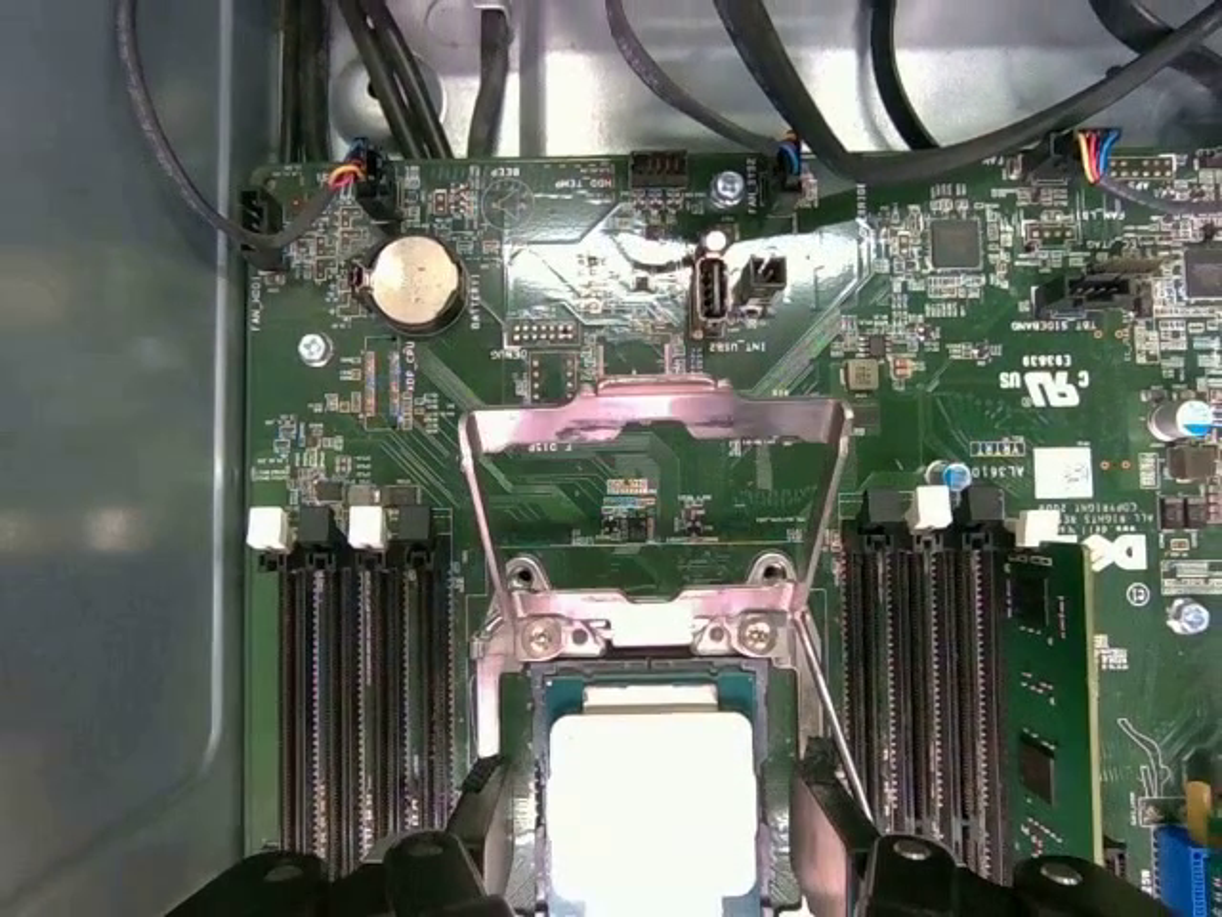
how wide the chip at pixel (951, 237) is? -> 1.1 cm
